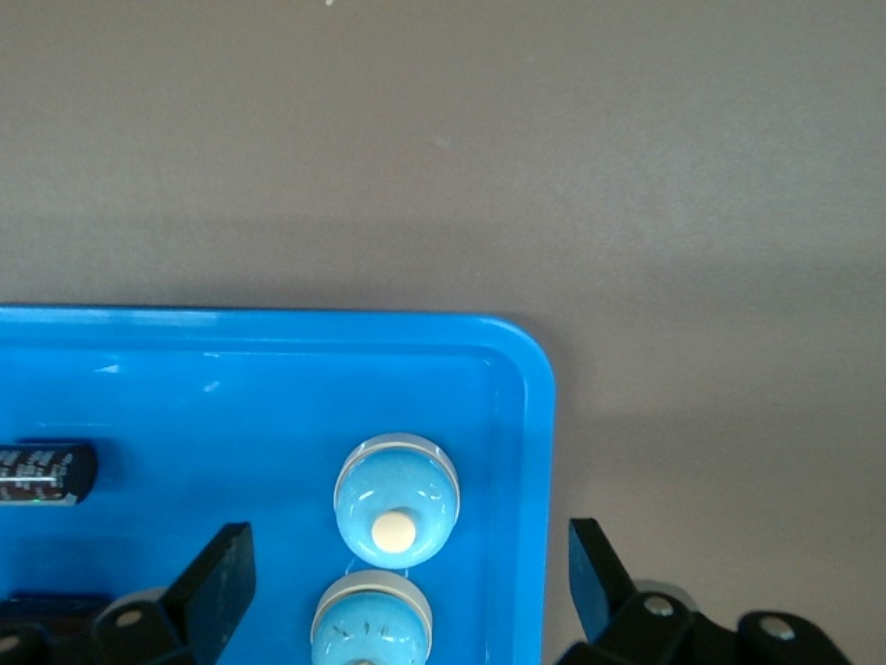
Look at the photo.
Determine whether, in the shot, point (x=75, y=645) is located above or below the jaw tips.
Below.
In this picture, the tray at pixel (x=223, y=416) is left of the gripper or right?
Left.
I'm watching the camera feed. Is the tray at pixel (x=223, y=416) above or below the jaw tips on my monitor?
Above.
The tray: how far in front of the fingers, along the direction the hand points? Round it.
11 cm.
